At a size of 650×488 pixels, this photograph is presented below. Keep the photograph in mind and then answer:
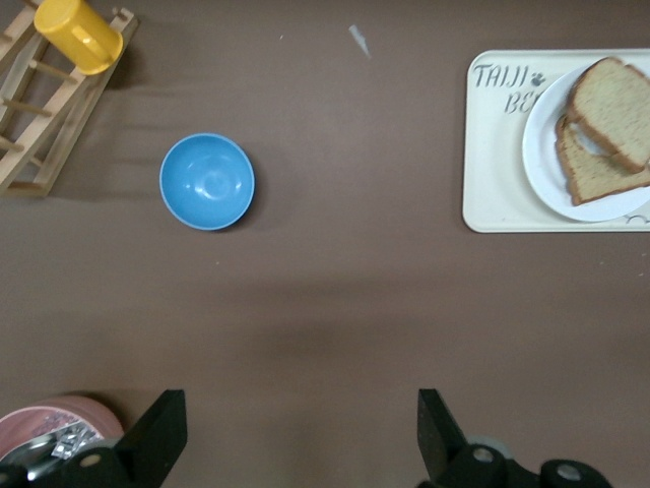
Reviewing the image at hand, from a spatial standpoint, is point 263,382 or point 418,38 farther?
point 263,382

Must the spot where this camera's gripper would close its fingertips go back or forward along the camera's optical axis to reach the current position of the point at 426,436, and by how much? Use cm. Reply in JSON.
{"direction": "back", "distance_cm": 2.6}

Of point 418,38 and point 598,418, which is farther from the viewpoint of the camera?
point 598,418

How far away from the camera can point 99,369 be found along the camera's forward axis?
651 mm

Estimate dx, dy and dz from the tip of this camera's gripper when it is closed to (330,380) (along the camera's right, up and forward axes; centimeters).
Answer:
(1.4, -15.6, 48.4)

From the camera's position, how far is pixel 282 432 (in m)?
0.661

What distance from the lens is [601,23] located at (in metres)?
0.573

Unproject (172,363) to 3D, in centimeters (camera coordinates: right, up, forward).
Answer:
(-25.8, -19.0, 64.8)

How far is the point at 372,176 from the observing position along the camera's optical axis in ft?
1.980

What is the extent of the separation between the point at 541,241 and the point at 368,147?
31.0 cm

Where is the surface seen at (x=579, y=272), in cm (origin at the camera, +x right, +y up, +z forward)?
(39.9, -3.9, 61.9)

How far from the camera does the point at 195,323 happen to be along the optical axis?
638mm

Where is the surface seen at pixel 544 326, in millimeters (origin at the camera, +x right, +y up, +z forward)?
(349, -126, 629)

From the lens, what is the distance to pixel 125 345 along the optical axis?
64.4 centimetres

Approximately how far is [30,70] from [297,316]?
546 mm

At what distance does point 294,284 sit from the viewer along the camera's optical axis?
62.7 centimetres

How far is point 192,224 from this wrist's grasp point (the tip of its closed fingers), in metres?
0.456

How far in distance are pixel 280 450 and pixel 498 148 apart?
1.985 ft

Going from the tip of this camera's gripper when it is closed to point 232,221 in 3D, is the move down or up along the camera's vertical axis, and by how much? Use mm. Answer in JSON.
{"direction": "up", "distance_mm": 102}

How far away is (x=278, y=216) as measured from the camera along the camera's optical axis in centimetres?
61.3

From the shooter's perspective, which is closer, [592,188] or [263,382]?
[592,188]

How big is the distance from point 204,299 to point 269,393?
19.0cm

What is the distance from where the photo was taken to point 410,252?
2.029 feet

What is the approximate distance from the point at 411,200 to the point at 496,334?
0.257 meters

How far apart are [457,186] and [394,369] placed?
1.015 ft
